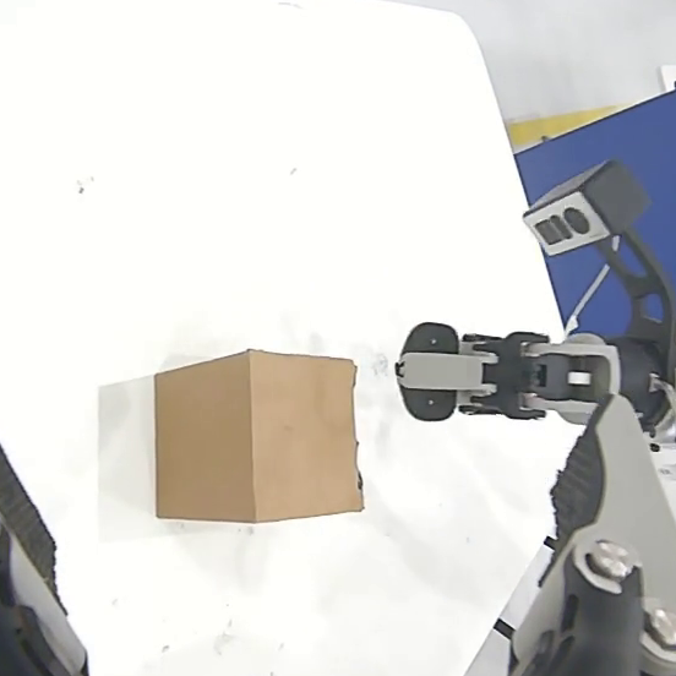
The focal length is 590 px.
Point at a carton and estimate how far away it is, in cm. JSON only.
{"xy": [255, 434], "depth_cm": 27.8}
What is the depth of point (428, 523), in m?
0.500
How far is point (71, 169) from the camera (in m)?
0.309
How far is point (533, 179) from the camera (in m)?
1.594
